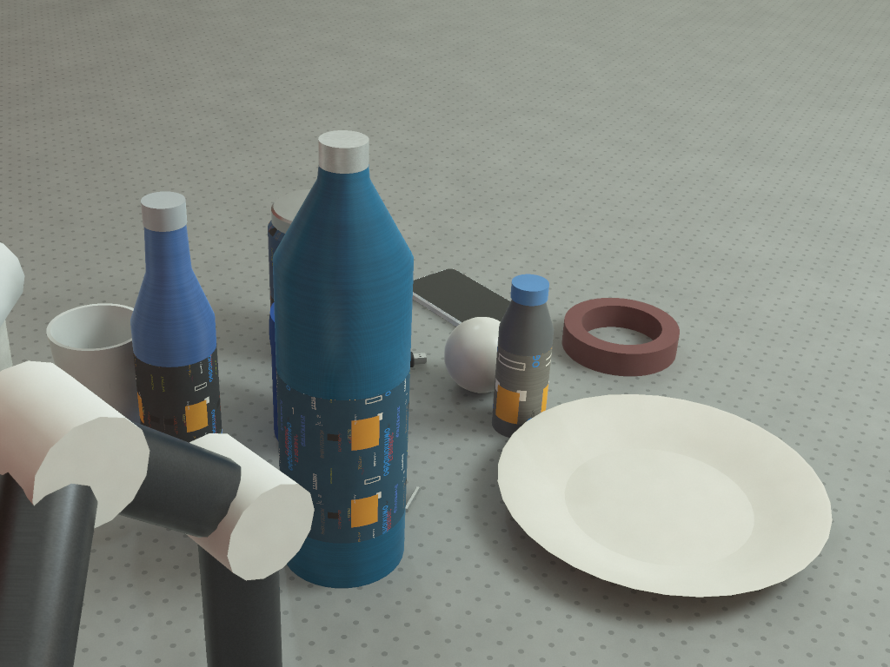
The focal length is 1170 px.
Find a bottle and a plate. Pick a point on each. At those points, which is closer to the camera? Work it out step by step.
Bottle: pixel (345, 368), depth ≈ 72.3 cm
Plate: pixel (664, 495), depth ≈ 91.2 cm
Compare the depths: 72.3 < 91.2
Answer: bottle
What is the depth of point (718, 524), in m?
0.884
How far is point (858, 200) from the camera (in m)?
1.465
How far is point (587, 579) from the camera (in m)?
0.829
